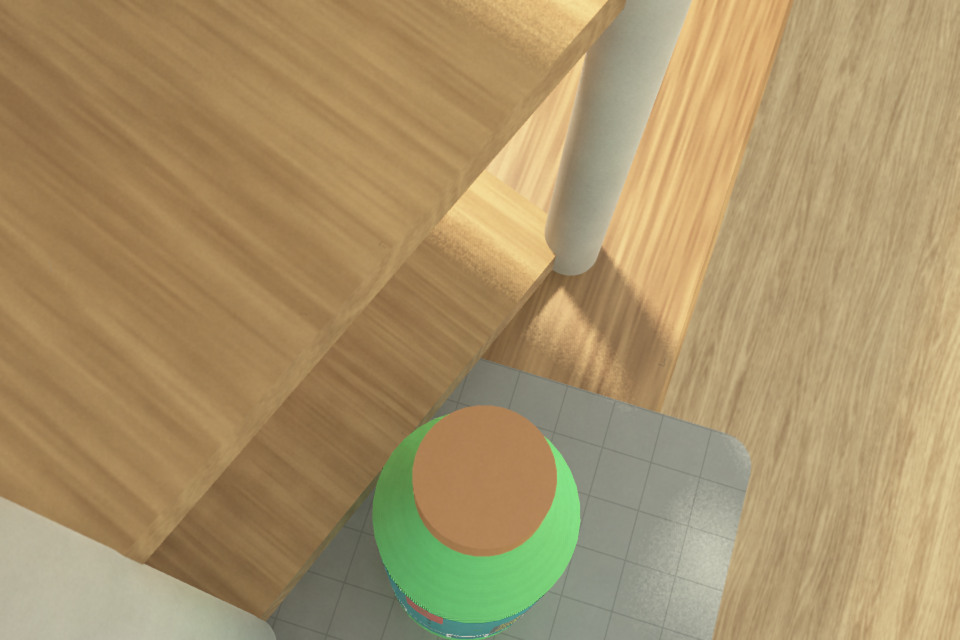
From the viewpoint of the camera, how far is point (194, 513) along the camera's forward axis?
1.214ft

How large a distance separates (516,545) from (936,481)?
1.20 meters

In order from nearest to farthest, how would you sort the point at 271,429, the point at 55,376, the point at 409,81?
the point at 55,376 → the point at 409,81 → the point at 271,429

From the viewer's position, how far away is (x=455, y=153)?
0.23 metres

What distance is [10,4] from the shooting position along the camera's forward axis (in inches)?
9.33

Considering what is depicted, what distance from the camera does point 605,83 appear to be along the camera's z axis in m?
0.29

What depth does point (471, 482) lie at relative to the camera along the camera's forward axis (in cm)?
23.4

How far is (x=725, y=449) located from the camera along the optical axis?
0.40m

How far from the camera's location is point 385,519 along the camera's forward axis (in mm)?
270

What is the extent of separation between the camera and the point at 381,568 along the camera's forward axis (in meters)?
0.38

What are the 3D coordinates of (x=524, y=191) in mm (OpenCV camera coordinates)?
(17, -48, 427)

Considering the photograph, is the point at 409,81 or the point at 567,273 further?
the point at 567,273

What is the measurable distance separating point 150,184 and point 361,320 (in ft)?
0.56

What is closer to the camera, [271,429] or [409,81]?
[409,81]

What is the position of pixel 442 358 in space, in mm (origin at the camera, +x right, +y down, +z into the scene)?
(-13, 13, 390)

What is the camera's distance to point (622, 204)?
42.7cm

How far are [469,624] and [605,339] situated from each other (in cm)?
14.7

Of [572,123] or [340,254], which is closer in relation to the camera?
[340,254]

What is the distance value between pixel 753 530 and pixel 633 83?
1.07 metres

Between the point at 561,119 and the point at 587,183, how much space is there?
0.330ft

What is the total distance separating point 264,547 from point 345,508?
29 mm

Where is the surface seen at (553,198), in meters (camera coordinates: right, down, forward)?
(0.024, -0.040, 0.375)

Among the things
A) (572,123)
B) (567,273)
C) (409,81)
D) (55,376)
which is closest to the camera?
(55,376)
